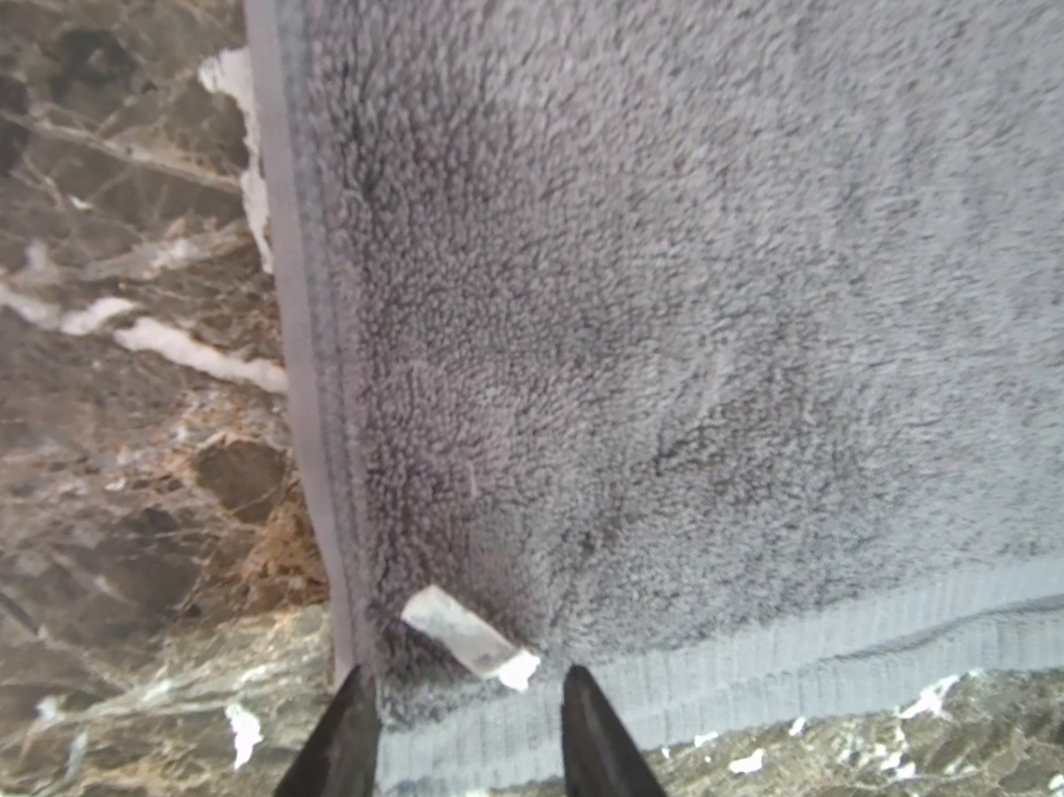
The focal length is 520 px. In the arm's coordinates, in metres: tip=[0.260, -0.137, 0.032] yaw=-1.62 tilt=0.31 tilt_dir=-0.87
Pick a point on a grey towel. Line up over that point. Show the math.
Grey towel: pixel (752, 234)
Where the gripper would land: (437, 615)
Error right in the image ≈ 0.058 m
Error up in the image ≈ 0.075 m
Image right, in the arm's axes = (cos(yaw), sin(yaw)) = (cos(-1.62), sin(-1.62)) = (-0.049, -0.999)
Image up, in the arm's axes = (-sin(yaw), cos(yaw)) = (0.999, -0.049)
Move = error right × image right + error up × image up = 0.058 × (-0.049, -0.999) + 0.075 × (0.999, -0.049) = (0.072, -0.062) m
New position = tip + move = (0.260, -0.137) + (0.072, -0.062) = (0.332, -0.199) m
Length of the move = √(0.072² + (-0.062)²) = 0.095 m
Lined up before the move (within 0.02 m)? 0.095 ≥ 0.02, so no
